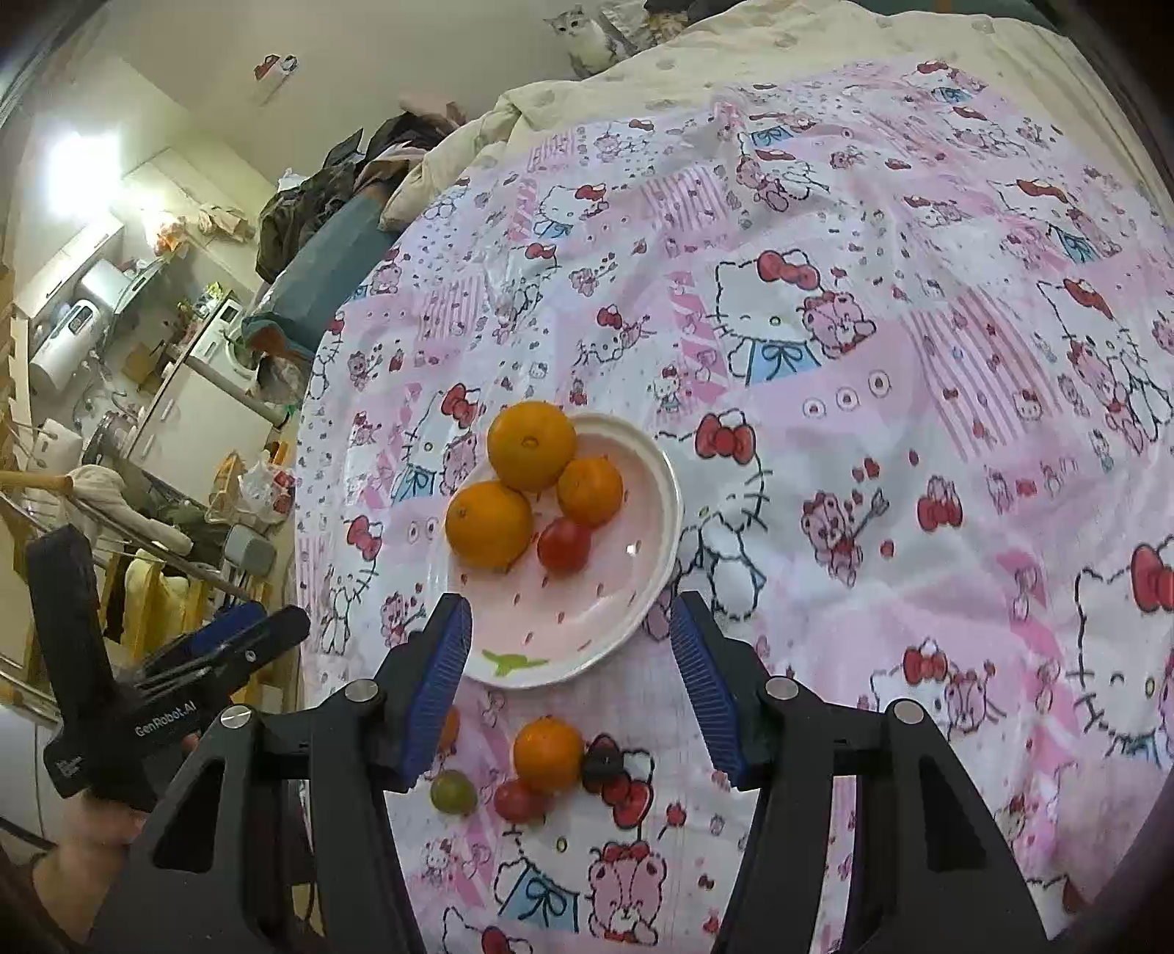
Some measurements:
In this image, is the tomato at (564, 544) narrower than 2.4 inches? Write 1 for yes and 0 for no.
1

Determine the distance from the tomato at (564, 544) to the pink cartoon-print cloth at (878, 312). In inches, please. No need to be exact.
10

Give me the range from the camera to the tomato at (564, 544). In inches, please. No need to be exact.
11

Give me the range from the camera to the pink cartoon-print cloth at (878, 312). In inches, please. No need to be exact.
9

